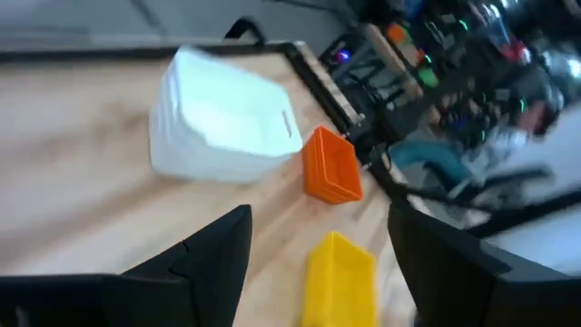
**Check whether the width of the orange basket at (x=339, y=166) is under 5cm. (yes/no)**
No

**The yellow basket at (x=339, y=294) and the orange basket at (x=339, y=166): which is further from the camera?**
That's the orange basket.

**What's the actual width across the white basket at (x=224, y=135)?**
It's about 20.7cm across.

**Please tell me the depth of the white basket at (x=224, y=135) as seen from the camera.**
It's about 38.8cm away.

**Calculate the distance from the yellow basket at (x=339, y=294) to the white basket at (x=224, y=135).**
Roughly 35.1cm in a straight line.

